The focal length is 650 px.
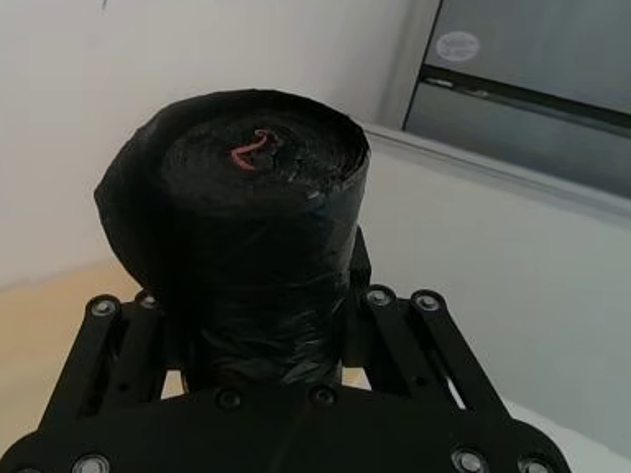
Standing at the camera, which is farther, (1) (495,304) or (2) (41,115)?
(1) (495,304)

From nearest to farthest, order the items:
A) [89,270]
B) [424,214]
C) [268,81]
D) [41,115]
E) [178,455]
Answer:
[178,455]
[41,115]
[89,270]
[268,81]
[424,214]

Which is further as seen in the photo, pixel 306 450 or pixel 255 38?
pixel 255 38

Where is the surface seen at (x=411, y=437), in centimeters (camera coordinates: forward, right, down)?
(11.3, 1.6, 3.3)

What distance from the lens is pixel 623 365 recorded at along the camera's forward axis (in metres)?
0.883

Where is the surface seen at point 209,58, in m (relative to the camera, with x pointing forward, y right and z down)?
(0.609, -0.102, -0.172)

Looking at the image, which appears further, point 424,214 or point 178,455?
point 424,214

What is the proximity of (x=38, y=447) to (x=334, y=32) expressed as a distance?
808 millimetres

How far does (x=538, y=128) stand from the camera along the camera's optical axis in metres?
1.105

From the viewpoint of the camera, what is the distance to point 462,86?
113.1cm

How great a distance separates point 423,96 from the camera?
1.157 metres

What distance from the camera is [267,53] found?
710mm

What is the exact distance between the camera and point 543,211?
895mm

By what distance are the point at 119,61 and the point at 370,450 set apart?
455 mm

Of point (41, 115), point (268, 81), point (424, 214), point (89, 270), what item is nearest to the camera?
point (41, 115)

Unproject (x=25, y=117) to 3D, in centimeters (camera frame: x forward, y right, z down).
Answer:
(43.4, -20.5, -8.4)

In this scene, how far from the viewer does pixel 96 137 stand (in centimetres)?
51.1

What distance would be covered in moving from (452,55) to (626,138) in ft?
0.986

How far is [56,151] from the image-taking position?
0.477 meters

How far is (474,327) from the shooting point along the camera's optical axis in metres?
0.940

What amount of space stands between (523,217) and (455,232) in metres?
0.090

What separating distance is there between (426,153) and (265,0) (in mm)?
375

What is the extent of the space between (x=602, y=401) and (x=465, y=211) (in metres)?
0.298
